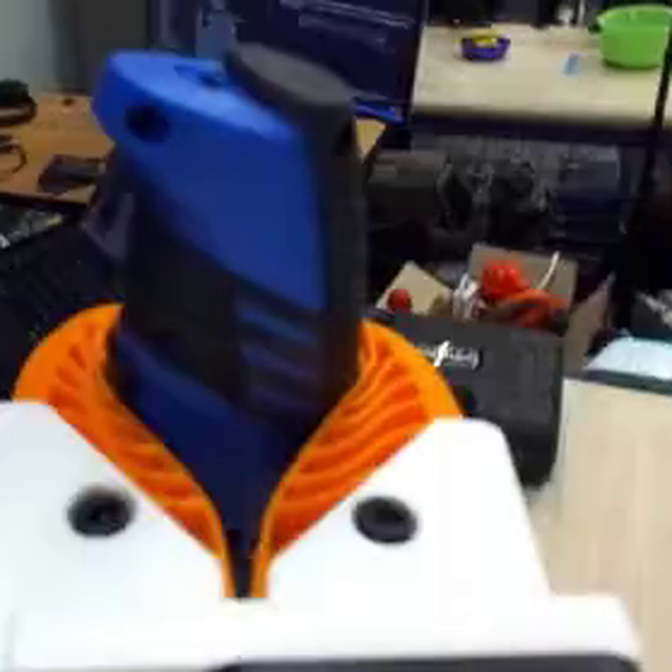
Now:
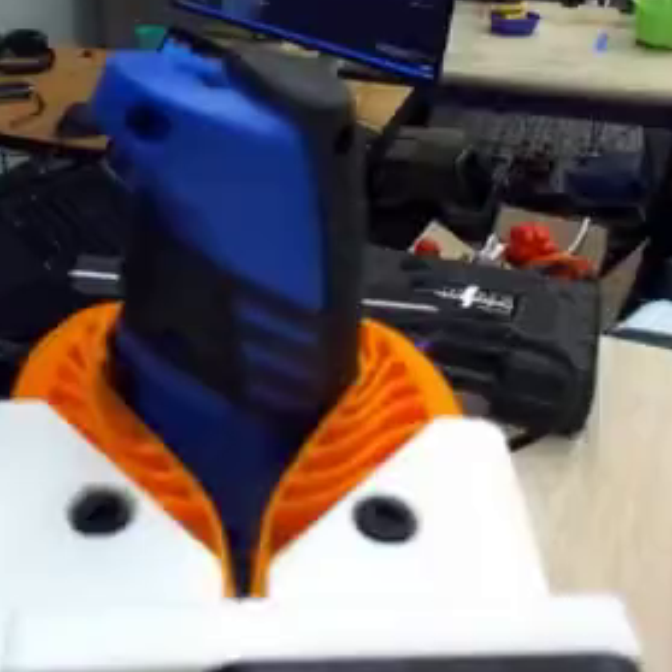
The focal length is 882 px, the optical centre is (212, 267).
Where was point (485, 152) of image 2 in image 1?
[466, 172]
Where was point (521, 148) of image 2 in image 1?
[501, 165]
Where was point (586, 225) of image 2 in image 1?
[555, 260]
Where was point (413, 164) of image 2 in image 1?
[393, 190]
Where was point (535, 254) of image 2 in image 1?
[508, 292]
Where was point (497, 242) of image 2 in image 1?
[470, 280]
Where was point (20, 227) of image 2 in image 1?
[5, 294]
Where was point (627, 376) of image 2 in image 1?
[591, 420]
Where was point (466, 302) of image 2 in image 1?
[433, 356]
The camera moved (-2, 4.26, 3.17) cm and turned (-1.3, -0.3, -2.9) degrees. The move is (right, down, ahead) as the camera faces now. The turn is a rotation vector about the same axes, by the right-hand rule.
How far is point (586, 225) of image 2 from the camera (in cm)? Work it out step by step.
Same point in image 1: (555, 260)
Lens distortion: small
With the camera's turn undone = (555, 260) rotated by (1.3, 0.3, 2.9) degrees = (561, 257)
Shift in y = 257 - 225 = 32 px
Pixels from centre = 257 - 267 = -10 px
Depth = (focal length * move down - pixels from centre * move ahead) / shift = (882 * 4.26 - (-10) * 3.17) / 32 = (3757.32 - (-31.7)) / 32 = 3789.02 / 32 = 118.4 cm
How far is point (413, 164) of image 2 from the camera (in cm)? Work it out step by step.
Same point in image 1: (393, 190)
Lens distortion: small
With the camera's turn undone = (393, 190) rotated by (1.3, 0.3, 2.9) degrees = (402, 179)
Shift in y = 179 - 164 = 15 px
Pixels from centre = 179 - 267 = -88 px
Depth = (focal length * move down - pixels from centre * move ahead) / shift = (882 * 4.26 - (-88) * 3.17) / 15 = (3757.32 - (-278.96)) / 15 = 4036.28 / 15 = 269.1 cm
